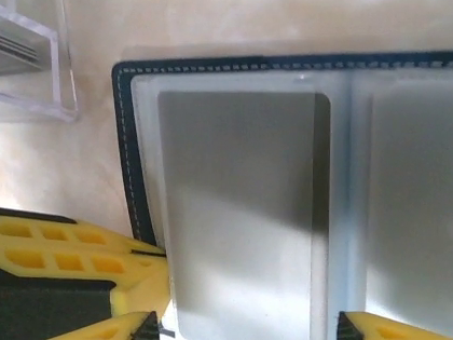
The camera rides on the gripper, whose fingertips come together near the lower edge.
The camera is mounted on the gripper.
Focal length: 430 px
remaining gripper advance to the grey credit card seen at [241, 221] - 0.037 m
